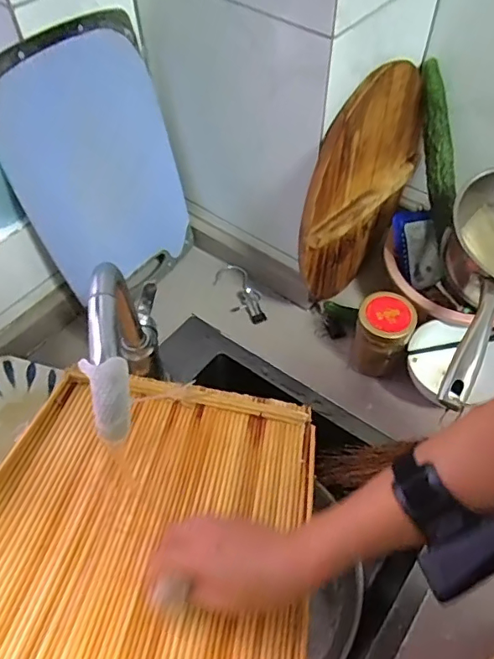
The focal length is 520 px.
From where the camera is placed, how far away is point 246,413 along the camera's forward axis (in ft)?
1.99

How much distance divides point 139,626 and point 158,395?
24.1 cm

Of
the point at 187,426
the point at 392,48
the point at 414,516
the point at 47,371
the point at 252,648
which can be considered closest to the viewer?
the point at 414,516

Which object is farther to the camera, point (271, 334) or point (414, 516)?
point (271, 334)

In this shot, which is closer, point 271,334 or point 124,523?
point 124,523

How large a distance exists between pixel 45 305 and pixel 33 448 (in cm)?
23.5

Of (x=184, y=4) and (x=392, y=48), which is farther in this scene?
(x=392, y=48)

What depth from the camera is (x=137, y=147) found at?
2.224ft

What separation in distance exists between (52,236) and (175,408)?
25.4 cm

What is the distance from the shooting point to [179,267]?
2.800ft

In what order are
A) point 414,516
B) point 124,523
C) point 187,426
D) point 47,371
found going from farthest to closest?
1. point 47,371
2. point 187,426
3. point 124,523
4. point 414,516

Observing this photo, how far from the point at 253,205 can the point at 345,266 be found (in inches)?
6.09

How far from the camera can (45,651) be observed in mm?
427

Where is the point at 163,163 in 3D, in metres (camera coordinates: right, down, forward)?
(-0.112, -0.226, 0.715)

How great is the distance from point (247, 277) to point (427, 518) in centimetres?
50.1

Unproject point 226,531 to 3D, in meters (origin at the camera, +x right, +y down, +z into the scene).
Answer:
(-0.016, 0.169, 0.430)

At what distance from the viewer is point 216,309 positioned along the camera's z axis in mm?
760

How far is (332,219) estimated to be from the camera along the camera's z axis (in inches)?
23.92

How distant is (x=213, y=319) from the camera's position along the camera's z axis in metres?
0.75

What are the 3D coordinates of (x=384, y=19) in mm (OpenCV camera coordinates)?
(190, -424, 700)

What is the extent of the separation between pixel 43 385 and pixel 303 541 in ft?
1.37

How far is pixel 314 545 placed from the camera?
39.8cm

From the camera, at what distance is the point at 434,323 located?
0.66 metres
